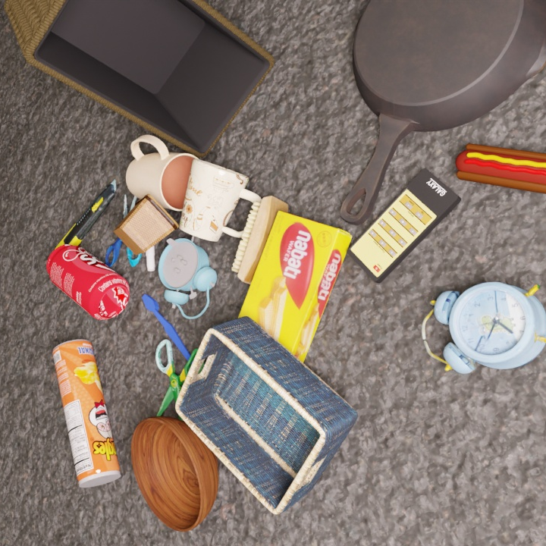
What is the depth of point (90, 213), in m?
1.15
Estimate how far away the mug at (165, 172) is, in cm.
101.3
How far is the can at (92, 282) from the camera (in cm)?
108.4
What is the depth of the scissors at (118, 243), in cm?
110.5
